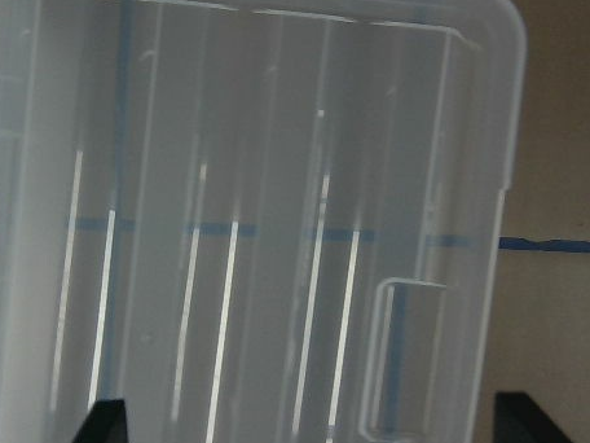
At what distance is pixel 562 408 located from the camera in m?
0.532

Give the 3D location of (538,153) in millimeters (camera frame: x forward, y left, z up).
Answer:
(507, -204, 57)

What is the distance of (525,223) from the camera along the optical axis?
51.2 cm

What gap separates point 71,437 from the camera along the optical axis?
0.444 m

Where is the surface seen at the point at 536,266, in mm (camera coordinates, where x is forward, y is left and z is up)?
(517, -203, -37)

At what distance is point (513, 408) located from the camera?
0.462 feet

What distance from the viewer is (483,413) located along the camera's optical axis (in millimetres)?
528

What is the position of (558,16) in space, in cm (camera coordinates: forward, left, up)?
(49.7, -21.8, 17.0)

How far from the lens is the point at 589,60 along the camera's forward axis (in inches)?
19.78

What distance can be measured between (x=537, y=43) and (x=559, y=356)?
0.871 feet

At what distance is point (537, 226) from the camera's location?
0.514 metres

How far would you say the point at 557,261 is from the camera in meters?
0.518

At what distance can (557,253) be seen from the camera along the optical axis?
51.7 centimetres
